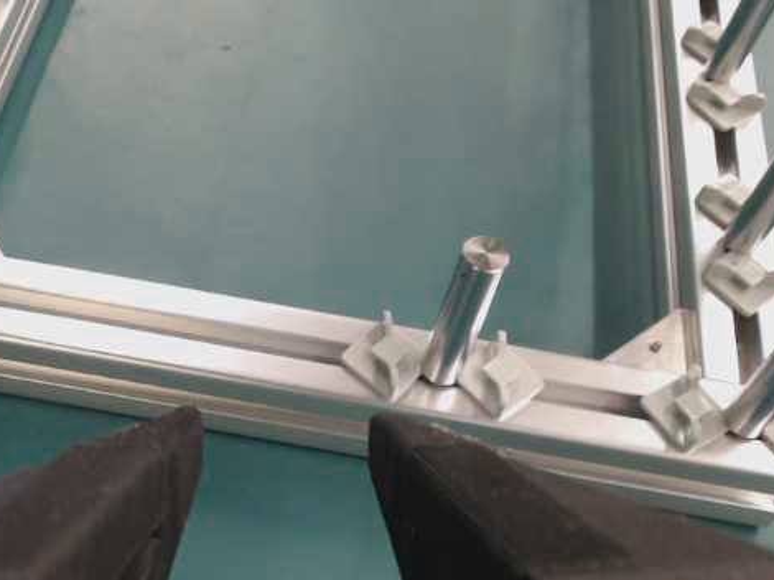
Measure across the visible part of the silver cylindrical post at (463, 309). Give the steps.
True span ≈ 1.2 cm
Opposite edges: (443, 301), (485, 319)
Span in the image = √((485 - 443)² + (319 - 301)²) = 46 px
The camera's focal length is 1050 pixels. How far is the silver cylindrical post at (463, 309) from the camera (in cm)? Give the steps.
Distance from the camera = focal length · true span / span in the image = 1050 · 1.2 / 46 = 27.4 cm
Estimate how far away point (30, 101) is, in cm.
39.3
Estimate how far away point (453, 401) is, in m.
0.30
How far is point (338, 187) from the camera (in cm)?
38.1
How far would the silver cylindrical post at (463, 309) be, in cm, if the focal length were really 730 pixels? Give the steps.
Distance from the camera = focal length · true span / span in the image = 730 · 1.2 / 46 = 19.0 cm
